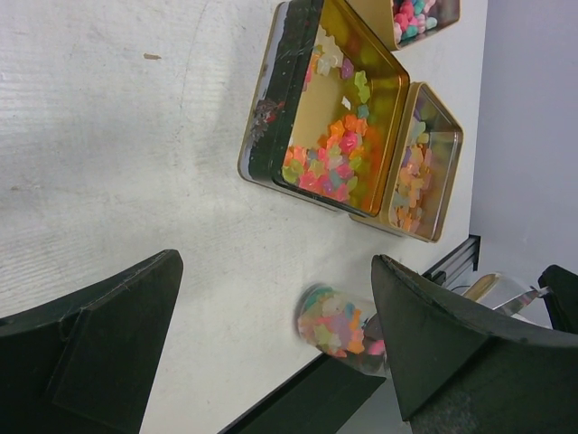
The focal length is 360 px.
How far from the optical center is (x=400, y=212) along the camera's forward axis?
51.9cm

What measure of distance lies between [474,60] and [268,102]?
1.879ft

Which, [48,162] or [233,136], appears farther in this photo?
[233,136]

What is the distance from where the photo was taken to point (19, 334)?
0.211 ft

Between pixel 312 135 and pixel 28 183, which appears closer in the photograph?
pixel 28 183

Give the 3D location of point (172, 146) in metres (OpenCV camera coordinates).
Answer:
(-0.088, -0.057, 0.271)

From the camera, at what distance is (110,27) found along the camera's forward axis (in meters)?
0.227

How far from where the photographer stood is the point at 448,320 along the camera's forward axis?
0.080 metres

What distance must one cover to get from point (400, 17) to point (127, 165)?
1.227 ft

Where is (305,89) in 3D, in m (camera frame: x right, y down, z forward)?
(0.019, -0.131, 0.354)

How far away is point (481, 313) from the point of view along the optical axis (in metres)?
0.085

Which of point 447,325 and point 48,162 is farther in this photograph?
point 48,162

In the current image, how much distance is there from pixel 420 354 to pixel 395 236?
18.88 inches

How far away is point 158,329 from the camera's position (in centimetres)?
12.6

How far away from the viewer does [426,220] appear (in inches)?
22.05

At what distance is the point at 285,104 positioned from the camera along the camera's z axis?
11.28 inches

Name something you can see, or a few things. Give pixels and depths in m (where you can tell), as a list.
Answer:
- small clear jar (334, 319)
- smaller tin (419, 167): 0.549 m
- big tin (330, 118): 0.392 m

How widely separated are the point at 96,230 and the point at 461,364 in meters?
0.238
